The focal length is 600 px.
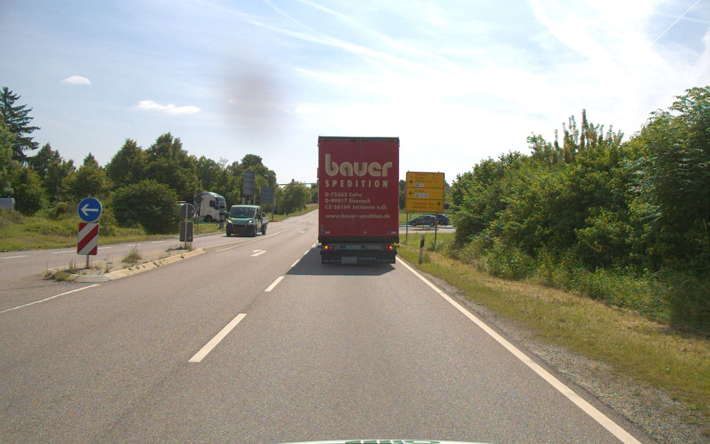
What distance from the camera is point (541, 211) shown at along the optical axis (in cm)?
1841

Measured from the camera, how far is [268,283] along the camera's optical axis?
13720 millimetres

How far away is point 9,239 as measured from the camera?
2827cm

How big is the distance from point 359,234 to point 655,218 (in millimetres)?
9099

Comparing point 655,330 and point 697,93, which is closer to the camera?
point 655,330

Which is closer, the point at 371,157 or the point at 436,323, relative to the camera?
the point at 436,323

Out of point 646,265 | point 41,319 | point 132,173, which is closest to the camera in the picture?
point 41,319

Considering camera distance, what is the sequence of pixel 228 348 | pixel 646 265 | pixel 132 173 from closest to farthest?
pixel 228 348, pixel 646 265, pixel 132 173

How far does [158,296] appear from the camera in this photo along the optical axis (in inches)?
436

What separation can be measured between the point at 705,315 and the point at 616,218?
5.20 m

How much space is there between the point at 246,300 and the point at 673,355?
688 centimetres

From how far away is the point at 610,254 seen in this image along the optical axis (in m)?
14.6

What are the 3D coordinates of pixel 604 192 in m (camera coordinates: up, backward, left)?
(0.62, -15.16, -6.18)

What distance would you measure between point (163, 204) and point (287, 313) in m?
44.1

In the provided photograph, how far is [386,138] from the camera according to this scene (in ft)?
60.7

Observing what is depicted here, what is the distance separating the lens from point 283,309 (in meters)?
9.95

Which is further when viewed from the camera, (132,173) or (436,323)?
(132,173)

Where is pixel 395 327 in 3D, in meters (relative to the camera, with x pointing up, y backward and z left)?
(-1.46, -8.41, -0.49)

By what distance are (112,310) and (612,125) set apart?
89.9ft

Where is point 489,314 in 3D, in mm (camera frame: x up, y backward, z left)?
(-1501, -9818, -2123)

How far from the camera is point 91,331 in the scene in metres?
7.87

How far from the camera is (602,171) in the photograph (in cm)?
1585

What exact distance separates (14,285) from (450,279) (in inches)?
393
